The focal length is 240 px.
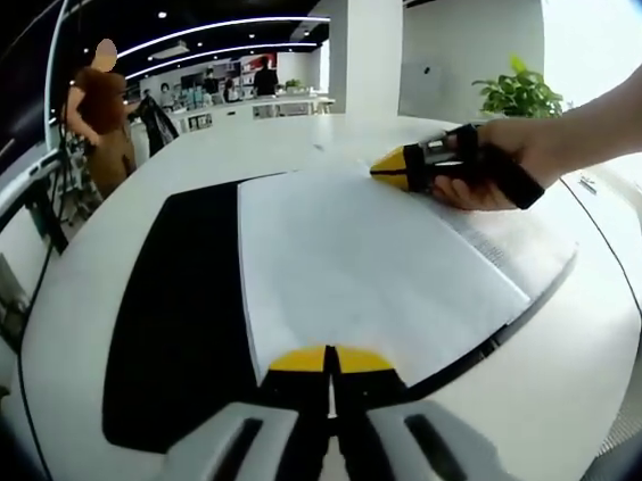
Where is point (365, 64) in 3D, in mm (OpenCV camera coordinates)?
(510, -2067, 2223)

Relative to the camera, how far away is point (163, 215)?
0.253 m

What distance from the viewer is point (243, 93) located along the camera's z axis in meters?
3.955

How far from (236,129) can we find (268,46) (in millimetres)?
6359

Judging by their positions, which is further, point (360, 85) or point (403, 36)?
point (403, 36)

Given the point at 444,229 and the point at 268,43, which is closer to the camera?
the point at 444,229

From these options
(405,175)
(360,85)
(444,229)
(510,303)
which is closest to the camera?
(510,303)

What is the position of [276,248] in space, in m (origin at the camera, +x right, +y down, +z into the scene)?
(-0.037, 0.007, 0.196)

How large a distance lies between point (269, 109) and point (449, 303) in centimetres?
466.3

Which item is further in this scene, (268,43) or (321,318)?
(268,43)

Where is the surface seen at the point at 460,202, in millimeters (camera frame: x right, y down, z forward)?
(148, -40, 223)

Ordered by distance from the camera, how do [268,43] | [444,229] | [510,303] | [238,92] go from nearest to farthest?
[510,303] < [444,229] < [238,92] < [268,43]

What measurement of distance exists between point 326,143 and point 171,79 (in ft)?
20.534

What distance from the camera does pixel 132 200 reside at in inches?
11.96

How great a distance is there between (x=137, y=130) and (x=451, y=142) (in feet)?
8.591

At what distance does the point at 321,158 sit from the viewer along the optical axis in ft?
1.311

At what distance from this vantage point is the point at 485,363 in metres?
0.105

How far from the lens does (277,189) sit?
0.289 meters

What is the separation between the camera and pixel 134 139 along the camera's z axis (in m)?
1.671

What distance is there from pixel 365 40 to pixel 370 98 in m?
0.770

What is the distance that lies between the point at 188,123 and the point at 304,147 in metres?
2.620

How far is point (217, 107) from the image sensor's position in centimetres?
212.5

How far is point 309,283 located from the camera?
0.163m
